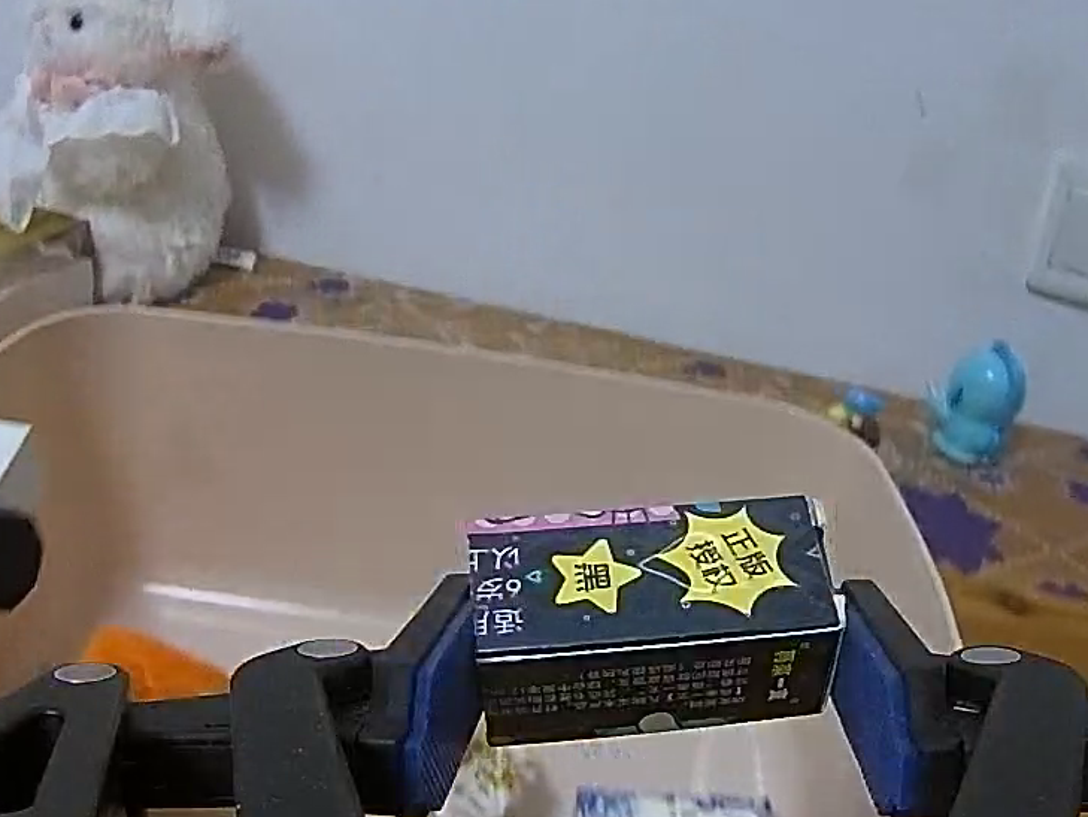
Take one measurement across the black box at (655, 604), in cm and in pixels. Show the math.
Real size: about 2.8 cm
Endpoints: (647, 506), (667, 729)
Size in the image = sqrt((667 - 647)^2 + (729 - 506)^2) = 224 px
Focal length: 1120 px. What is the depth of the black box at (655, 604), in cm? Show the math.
Distance = focal length * real size / size in the image = 1120 * 2.8 / 224 = 14.0 cm
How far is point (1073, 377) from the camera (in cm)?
68.2
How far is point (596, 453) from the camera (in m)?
0.39
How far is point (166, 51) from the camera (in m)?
0.59
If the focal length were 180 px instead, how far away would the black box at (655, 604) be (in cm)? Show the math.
Distance = focal length * real size / size in the image = 180 * 2.8 / 224 = 2.2 cm
